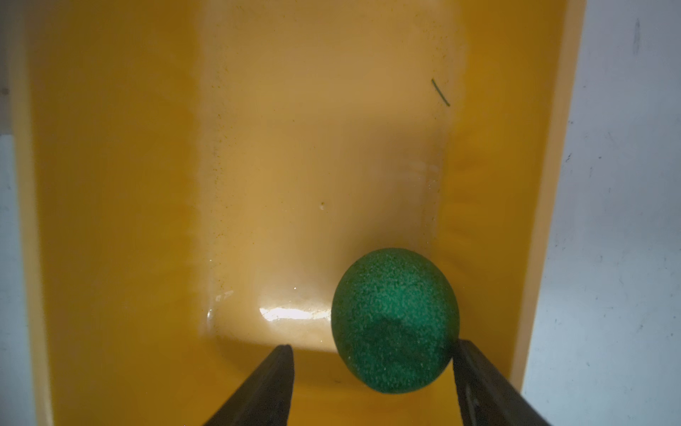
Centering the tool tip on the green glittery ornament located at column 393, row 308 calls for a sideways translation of 1.1 centimeters to the right.
